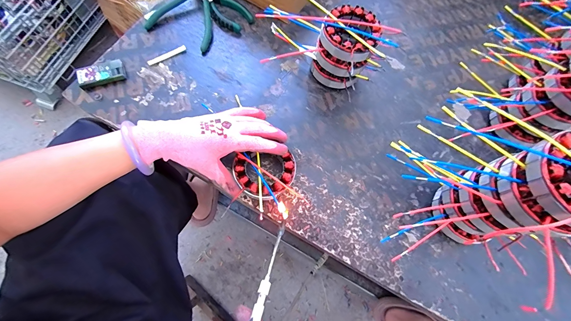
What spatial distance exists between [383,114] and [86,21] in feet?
3.685

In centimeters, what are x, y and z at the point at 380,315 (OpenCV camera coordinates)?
(24.2, 39.3, 68.4)

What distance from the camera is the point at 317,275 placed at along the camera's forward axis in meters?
0.871

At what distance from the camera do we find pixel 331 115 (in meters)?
0.448

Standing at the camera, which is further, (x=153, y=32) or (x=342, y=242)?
(x=153, y=32)

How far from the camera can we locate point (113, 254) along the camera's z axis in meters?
0.361

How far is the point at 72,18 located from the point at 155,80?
0.813m

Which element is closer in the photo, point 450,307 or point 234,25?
point 450,307

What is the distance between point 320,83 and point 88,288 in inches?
17.80

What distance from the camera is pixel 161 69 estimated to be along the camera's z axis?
0.450 m

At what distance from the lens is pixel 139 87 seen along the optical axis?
434 mm

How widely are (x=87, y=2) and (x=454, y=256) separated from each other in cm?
130.6

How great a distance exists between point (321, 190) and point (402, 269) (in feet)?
0.505

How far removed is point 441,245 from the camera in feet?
1.272

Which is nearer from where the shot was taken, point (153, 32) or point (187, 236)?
point (153, 32)

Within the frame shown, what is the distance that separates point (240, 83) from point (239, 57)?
55 mm

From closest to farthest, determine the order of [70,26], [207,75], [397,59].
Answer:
1. [207,75]
2. [397,59]
3. [70,26]

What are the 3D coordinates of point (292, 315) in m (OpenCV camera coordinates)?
(0.020, 0.480, 0.831)

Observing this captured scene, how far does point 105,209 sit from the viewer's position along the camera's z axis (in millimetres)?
350

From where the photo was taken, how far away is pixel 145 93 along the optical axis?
0.432 m

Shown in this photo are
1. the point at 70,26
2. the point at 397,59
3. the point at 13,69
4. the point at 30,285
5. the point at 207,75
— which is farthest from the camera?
the point at 70,26

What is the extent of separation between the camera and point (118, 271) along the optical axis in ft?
1.216

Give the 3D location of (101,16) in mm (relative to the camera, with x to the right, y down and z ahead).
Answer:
(-695, -545, 1015)
